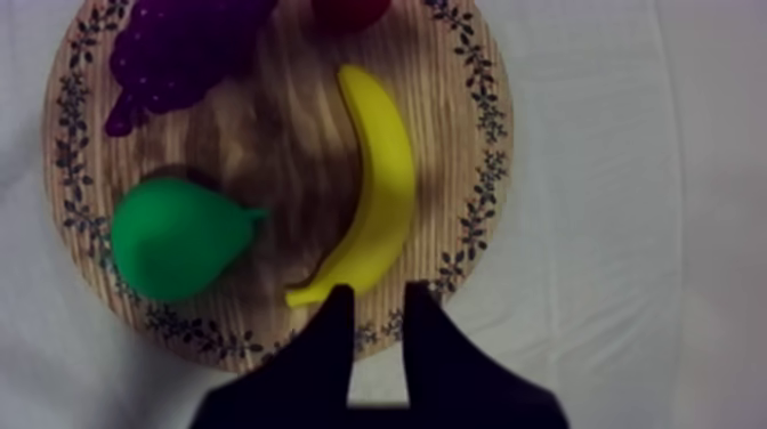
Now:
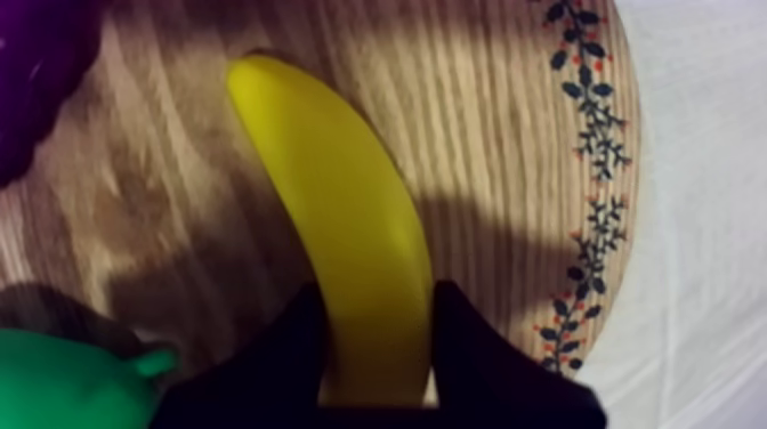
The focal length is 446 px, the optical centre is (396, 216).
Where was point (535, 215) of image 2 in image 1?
[456, 155]
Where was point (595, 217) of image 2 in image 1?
[487, 160]
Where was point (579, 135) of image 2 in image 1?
[478, 118]
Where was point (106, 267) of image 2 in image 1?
[238, 158]
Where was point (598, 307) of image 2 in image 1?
[493, 211]
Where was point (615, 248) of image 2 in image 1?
[500, 179]
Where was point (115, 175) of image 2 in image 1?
[255, 110]
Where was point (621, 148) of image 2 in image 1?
[502, 127]
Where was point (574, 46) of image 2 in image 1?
[478, 76]
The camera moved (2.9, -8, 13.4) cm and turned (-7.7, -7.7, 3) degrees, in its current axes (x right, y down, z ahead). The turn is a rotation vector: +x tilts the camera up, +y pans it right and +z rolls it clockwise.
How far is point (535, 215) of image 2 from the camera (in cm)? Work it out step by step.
Same point in image 1: (456, 155)
Lens distortion: small
Without the rotation = (456, 155) rotated by (7.7, 7.7, -3) degrees = (516, 85)
Shift in y = 85 - 215 = -130 px
Pixels from centre = 85 - 216 = -131 px
Depth = (focal length * move down - pixels from centre * move ahead) / shift = (446 * (-8) - (-131) * 13.4) / (-130) = (-3568 - (-1755.4)) / (-130) = -1812.6 / (-130) = 13.9 cm
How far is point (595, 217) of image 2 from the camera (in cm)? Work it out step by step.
Same point in image 1: (487, 160)
Lens distortion: too large to triangulate
Depth by eye: about 13.9 cm
